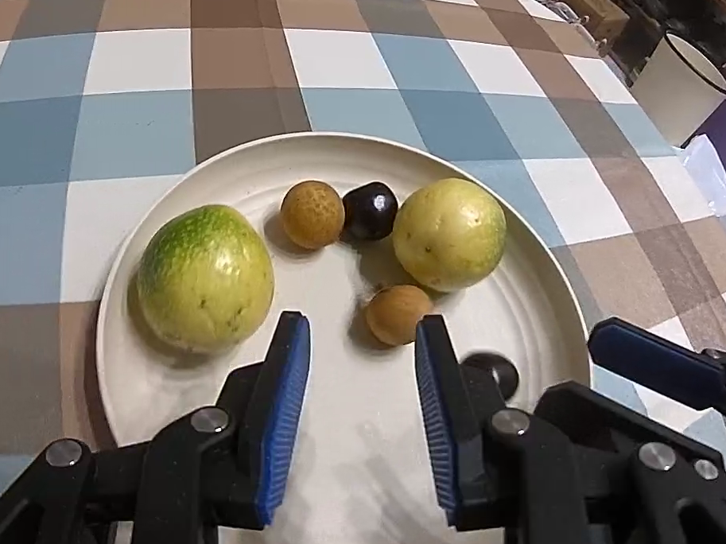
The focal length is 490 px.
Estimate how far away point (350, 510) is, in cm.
15.2
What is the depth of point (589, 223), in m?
0.28
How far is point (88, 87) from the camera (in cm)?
24.8
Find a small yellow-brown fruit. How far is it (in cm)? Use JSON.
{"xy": [313, 214], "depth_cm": 20.2}
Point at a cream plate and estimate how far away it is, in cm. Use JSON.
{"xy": [358, 530], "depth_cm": 14.7}
